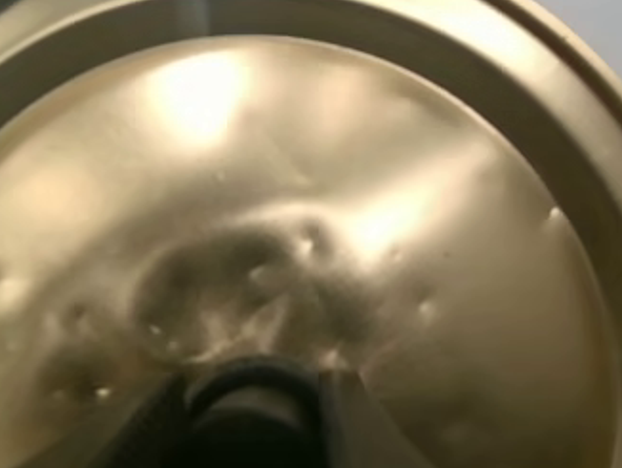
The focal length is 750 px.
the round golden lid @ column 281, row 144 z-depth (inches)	5.3
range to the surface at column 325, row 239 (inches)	5.3
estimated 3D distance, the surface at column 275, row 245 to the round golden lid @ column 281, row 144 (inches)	0.7
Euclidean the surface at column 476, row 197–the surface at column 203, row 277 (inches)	2.0
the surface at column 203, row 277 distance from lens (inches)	5.3
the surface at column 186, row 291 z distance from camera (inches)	5.3
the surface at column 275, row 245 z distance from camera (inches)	5.3
